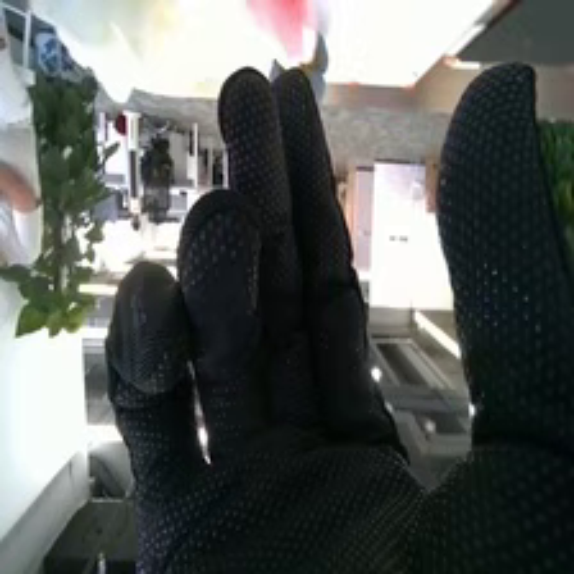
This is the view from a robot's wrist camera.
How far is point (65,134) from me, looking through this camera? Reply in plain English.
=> The range from the camera to point (65,134) is 2.06 m.
